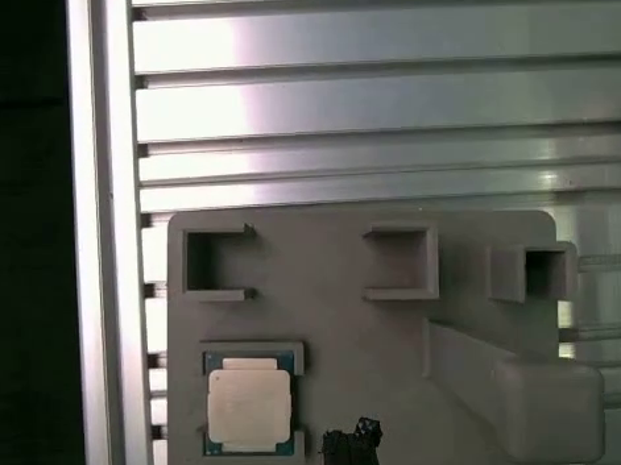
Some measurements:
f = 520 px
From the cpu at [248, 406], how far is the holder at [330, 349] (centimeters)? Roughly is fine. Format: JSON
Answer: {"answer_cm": 5}
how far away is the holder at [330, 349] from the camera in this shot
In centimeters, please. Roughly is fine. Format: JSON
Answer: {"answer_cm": 29}
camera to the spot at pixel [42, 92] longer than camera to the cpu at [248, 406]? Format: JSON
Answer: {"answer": true}
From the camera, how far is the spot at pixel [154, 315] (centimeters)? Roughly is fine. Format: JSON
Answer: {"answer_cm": 29}
